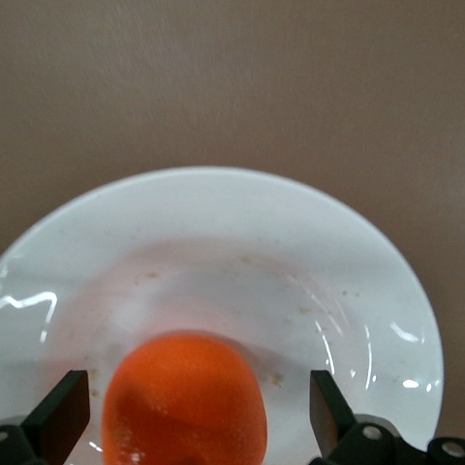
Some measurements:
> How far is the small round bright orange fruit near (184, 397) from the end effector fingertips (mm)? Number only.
21
